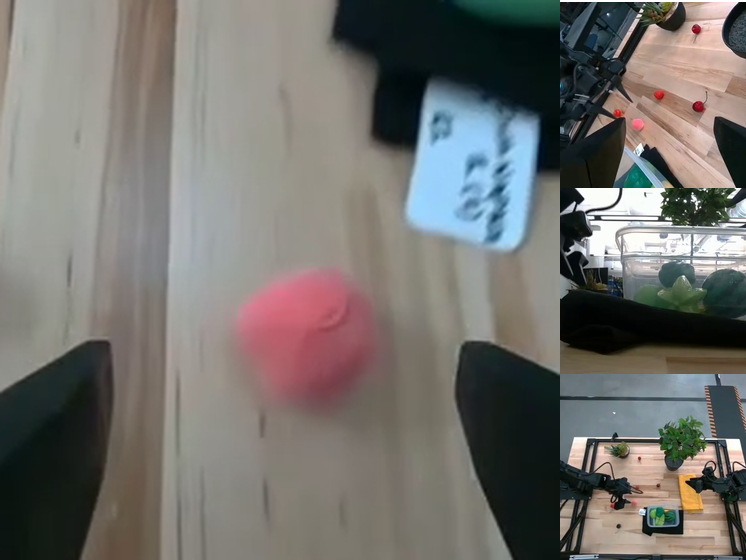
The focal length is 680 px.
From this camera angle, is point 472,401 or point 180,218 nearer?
point 472,401

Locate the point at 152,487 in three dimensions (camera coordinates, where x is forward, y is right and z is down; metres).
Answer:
(0.158, -0.030, 0.048)

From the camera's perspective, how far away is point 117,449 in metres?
0.16

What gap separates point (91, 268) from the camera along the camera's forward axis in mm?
168

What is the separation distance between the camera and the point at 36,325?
0.527 feet

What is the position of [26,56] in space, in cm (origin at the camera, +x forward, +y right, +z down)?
(17.9, -6.9, -6.1)

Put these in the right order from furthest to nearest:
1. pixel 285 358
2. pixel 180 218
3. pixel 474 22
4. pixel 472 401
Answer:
pixel 474 22, pixel 180 218, pixel 285 358, pixel 472 401

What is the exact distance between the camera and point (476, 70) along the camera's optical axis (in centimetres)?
20.0

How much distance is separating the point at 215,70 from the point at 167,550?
12.7cm

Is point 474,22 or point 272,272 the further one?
point 474,22

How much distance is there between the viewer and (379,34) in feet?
0.66

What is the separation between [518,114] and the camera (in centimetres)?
20.2

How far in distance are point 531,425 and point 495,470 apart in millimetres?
13

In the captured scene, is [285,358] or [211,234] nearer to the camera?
[285,358]

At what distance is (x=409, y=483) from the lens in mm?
174

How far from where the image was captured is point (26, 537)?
2.78 inches

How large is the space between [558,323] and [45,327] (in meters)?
0.14

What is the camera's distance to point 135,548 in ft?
0.50

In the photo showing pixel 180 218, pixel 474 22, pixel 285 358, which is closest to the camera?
pixel 285 358

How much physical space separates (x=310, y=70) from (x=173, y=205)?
0.06 m

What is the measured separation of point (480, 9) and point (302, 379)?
0.13 meters

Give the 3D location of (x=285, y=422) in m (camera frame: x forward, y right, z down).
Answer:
(0.170, 0.001, 0.035)

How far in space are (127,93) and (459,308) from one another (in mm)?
109
